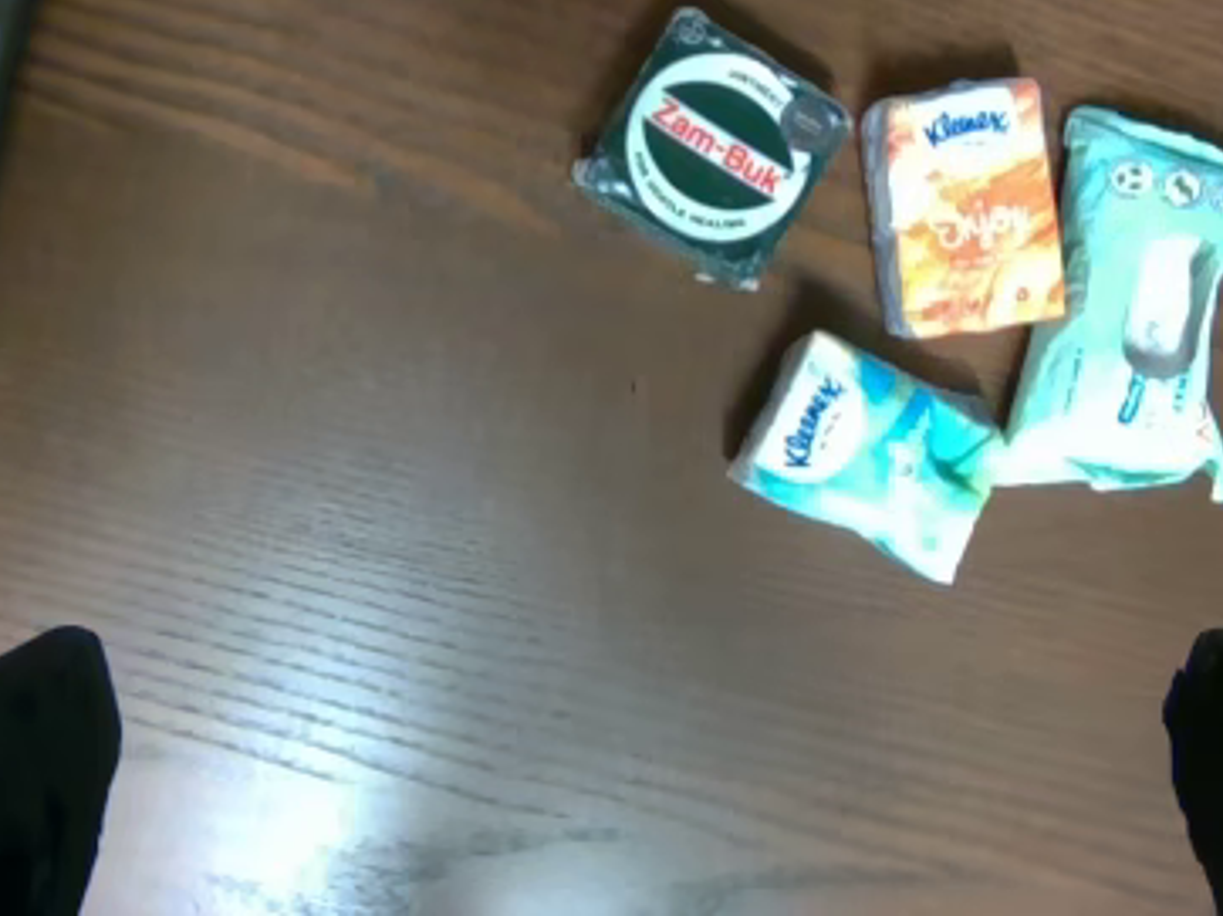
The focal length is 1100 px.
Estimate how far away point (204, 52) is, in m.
0.33
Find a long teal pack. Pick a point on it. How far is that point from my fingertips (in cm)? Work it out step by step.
Where the fingertips would meet: pixel (621, 698), depth ≈ 9.5 cm
Long teal pack: pixel (1177, 211), depth ≈ 33.4 cm
Ahead = object depth − fingertip depth = 33.4 − 9.5 = 23.9 cm
Right of the fingertips ≈ 16.8 cm
Down from the fingertips ≈ -6.4 cm
Total distance = √(ahead² + right² + down²) = √(23.9² + 16.8² + (-6.4)²) = 29.9 cm
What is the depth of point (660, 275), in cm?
35.0
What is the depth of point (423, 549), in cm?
34.1
